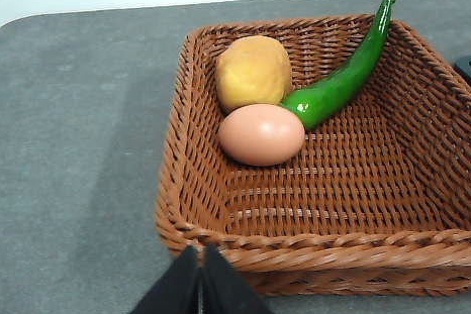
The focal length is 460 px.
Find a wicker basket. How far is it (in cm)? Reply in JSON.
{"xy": [393, 202], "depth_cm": 29.1}
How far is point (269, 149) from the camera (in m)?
0.31
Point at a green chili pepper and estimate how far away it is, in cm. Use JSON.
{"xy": [317, 101], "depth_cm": 34.9}
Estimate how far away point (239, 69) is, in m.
0.35
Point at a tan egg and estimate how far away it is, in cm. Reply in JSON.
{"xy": [261, 134], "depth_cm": 30.6}
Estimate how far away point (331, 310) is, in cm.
23.8
